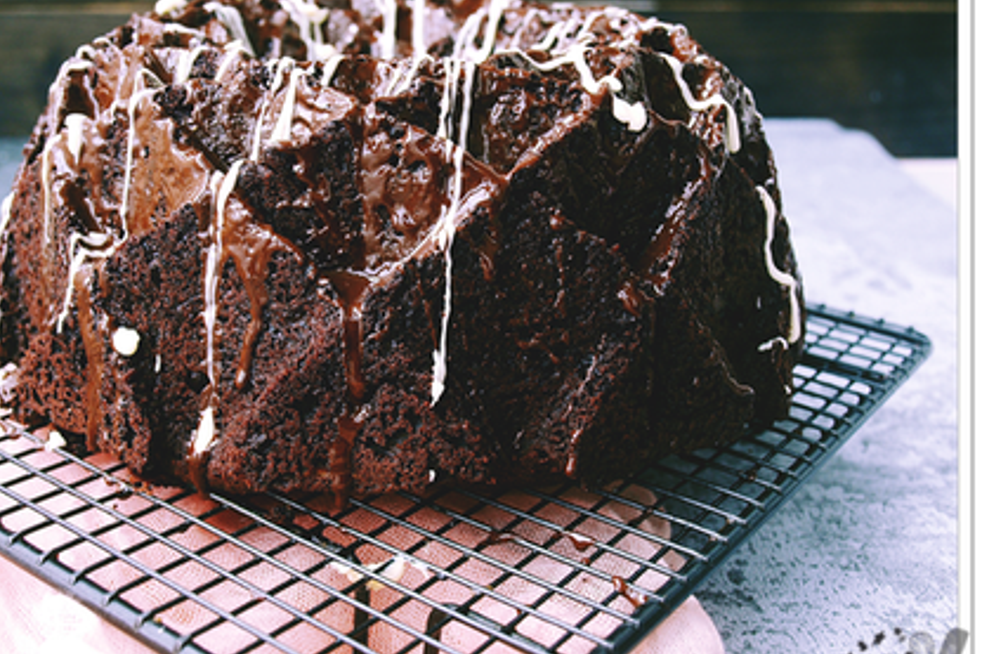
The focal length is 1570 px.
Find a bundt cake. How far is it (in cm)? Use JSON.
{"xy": [395, 244], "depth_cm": 46.8}
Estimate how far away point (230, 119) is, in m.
0.482
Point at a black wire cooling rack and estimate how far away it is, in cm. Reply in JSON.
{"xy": [388, 544], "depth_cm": 47.2}
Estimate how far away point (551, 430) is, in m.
0.481
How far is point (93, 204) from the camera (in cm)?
50.9
